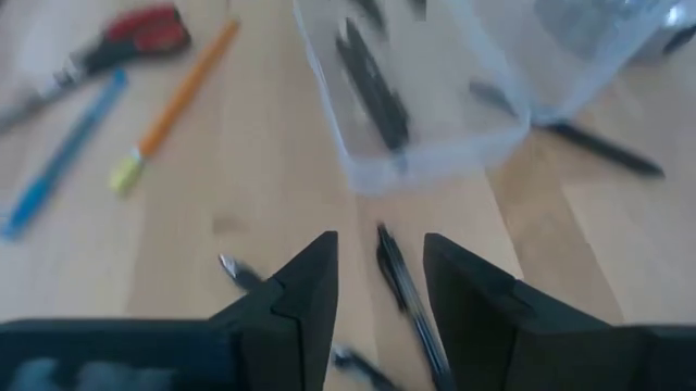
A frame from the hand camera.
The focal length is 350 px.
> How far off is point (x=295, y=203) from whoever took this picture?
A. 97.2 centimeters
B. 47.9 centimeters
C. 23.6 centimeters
C
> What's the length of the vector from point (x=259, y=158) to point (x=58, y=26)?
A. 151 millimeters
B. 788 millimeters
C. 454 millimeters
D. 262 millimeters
D
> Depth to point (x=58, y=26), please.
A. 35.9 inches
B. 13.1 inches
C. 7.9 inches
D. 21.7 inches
B
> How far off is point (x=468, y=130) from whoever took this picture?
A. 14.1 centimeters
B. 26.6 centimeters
B
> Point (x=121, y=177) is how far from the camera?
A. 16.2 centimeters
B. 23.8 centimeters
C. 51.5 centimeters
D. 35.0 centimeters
B
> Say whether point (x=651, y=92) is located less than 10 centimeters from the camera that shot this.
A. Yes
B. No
B
